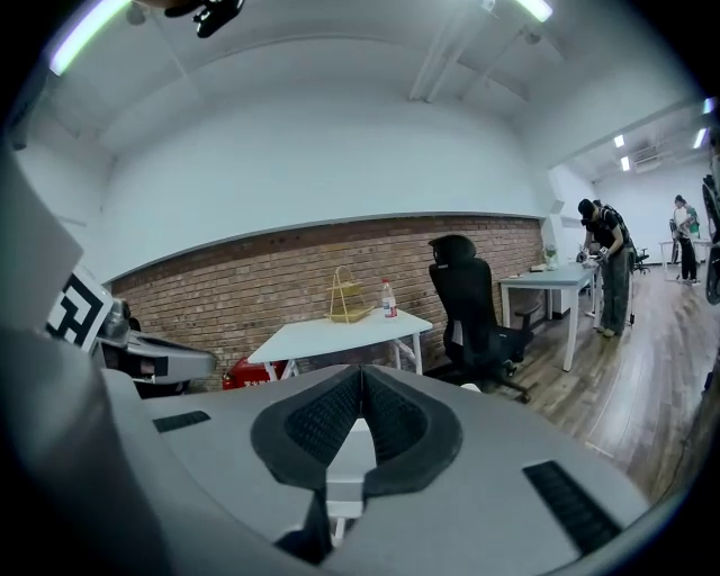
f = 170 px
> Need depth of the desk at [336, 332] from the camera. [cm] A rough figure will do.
83 centimetres.
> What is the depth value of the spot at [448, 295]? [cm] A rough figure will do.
100 centimetres.
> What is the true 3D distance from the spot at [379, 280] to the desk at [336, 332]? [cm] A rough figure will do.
58 centimetres.
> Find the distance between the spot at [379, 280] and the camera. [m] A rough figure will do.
1.27 metres.
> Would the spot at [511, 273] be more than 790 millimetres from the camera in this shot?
Yes.
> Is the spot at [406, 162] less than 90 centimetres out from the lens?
No.
